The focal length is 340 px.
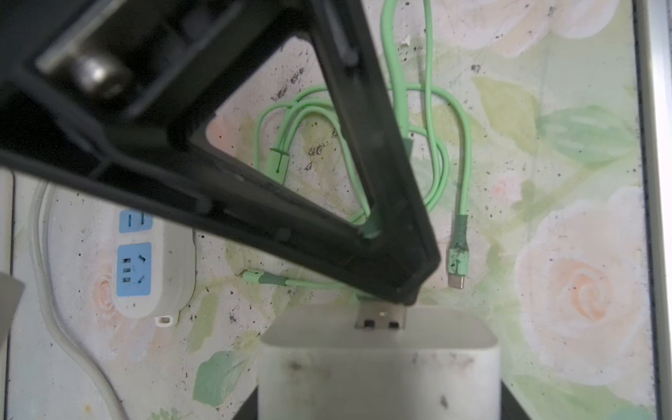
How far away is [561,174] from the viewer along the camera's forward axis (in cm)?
16.5

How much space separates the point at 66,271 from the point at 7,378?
117mm

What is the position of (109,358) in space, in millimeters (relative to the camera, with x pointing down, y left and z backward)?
(115, 183, -312)

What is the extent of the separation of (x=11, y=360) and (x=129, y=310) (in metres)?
0.201

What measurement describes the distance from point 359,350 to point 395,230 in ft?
0.076

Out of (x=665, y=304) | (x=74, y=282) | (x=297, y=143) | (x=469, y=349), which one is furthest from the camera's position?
(x=74, y=282)

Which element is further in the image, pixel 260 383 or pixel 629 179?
pixel 629 179

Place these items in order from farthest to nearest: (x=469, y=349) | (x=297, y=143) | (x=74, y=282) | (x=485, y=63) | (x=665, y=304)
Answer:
(x=74, y=282)
(x=297, y=143)
(x=485, y=63)
(x=665, y=304)
(x=469, y=349)

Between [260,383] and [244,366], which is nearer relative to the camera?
[260,383]

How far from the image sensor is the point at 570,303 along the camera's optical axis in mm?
159

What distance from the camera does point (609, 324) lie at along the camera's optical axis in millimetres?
151

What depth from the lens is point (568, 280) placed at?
0.527 ft

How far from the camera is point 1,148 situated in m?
0.054

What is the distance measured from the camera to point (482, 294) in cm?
17.9

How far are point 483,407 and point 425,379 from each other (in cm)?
1.3

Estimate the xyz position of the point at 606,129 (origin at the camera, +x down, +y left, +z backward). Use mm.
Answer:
(-39, -140, -157)

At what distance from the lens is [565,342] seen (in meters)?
0.159

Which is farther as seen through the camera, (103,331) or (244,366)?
(103,331)

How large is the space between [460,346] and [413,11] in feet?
0.679

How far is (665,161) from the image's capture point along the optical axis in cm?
14.4

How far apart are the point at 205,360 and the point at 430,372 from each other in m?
0.239

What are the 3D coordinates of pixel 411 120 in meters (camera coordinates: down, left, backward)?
(-0.052, -0.048, -0.206)

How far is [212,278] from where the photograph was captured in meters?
0.269
